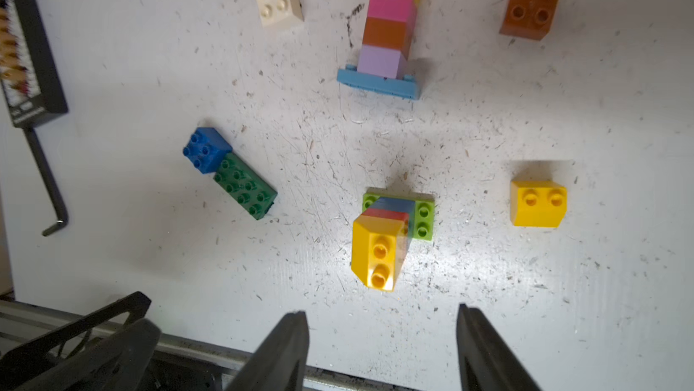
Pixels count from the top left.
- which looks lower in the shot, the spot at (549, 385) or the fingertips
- The spot at (549, 385).
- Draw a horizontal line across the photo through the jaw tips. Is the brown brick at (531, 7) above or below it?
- Above.
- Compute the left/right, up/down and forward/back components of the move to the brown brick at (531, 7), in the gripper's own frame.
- 105 millimetres right, 93 millimetres up, 161 millimetres forward.
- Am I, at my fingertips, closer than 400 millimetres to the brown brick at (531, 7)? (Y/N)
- Y.
